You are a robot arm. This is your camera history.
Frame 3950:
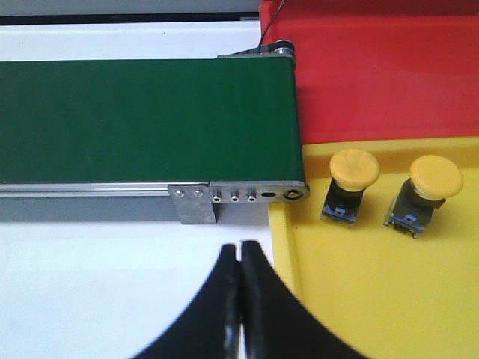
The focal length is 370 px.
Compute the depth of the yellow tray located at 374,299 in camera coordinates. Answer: Its depth is about 305 millimetres.
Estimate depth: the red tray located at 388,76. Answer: Around 451 millimetres.
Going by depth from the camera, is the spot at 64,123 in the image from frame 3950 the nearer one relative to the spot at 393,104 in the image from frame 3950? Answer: Yes
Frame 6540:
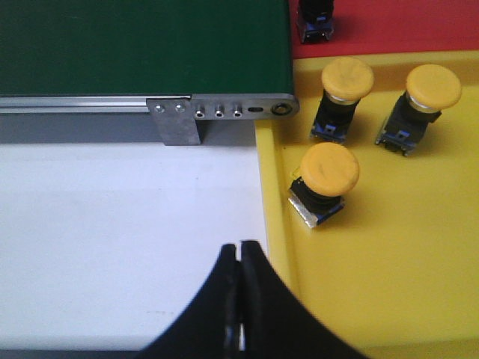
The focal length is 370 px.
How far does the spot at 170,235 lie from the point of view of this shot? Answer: Close to 300 millimetres.
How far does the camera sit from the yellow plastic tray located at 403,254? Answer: It's about 287 millimetres away.
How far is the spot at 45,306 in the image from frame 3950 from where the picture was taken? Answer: I'd estimate 315 millimetres.
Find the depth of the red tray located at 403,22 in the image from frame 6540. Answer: 386 millimetres, roughly.
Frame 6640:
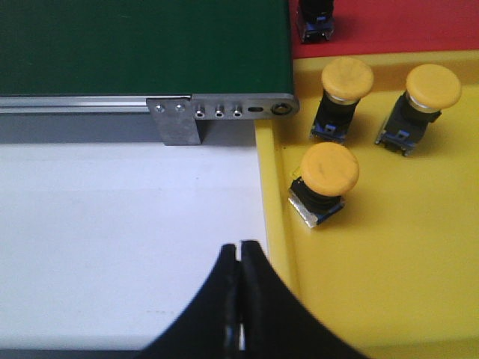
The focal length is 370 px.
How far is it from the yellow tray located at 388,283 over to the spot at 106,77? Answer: That's roughly 263 millimetres.
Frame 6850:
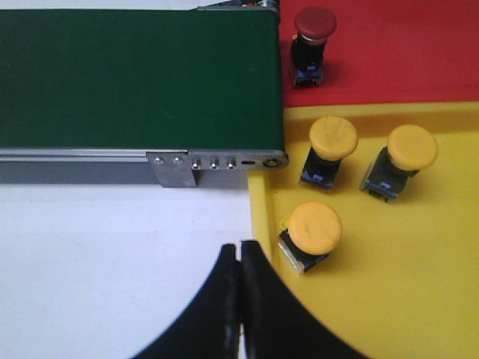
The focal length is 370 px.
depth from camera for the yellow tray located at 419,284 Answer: Depth: 313 millimetres.
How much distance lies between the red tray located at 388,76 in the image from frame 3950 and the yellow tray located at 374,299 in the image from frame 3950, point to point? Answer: Just about 274 millimetres.
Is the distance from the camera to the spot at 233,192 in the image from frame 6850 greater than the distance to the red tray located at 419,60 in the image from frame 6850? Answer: No
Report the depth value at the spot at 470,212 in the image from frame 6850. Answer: 340 millimetres or so.
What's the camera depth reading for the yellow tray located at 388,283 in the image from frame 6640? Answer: Depth: 278 millimetres.
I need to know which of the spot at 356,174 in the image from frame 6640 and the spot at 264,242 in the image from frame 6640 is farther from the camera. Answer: That's the spot at 264,242 in the image from frame 6640.
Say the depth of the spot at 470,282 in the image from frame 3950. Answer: Approximately 309 millimetres.
